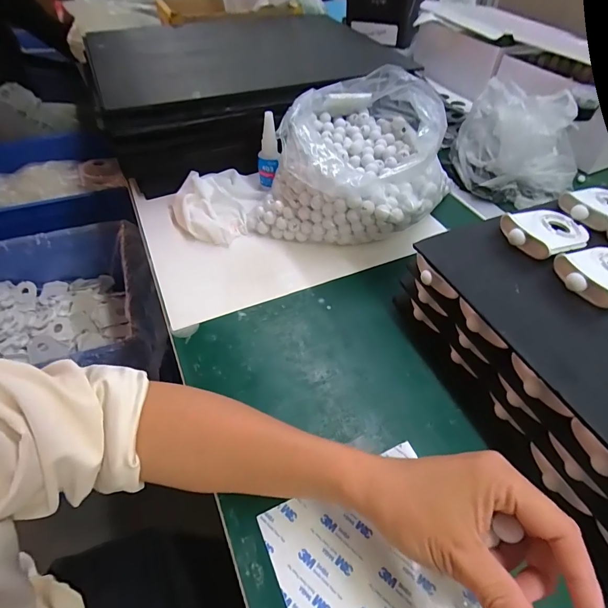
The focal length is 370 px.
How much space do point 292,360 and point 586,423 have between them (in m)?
0.236

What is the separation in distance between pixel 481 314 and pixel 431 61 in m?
0.916

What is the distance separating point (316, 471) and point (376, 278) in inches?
10.64

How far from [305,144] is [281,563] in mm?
411

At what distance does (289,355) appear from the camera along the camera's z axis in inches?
14.70

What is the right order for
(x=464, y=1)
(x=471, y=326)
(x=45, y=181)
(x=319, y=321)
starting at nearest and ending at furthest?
1. (x=471, y=326)
2. (x=319, y=321)
3. (x=464, y=1)
4. (x=45, y=181)

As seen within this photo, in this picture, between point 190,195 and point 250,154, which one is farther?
point 250,154

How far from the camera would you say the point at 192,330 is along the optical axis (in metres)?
0.389

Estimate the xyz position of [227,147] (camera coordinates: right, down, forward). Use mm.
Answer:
(-112, -229, 543)

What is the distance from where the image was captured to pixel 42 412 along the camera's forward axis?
0.236 meters

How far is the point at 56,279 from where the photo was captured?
0.958m

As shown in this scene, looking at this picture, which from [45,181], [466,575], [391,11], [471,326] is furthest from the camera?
[45,181]

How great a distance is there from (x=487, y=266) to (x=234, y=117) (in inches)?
15.46

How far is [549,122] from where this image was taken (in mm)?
489

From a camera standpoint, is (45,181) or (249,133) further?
(45,181)

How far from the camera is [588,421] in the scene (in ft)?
0.821

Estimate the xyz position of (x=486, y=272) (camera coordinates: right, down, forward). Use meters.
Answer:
(0.167, -0.029, 0.337)

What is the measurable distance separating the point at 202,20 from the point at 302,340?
0.720m

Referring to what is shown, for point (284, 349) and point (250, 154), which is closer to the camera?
point (284, 349)

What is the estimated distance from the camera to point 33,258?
0.897 meters

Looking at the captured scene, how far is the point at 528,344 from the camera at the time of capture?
0.933 feet

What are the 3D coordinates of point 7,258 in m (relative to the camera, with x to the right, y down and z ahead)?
(-0.702, -0.108, 0.876)

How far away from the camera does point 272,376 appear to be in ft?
1.182
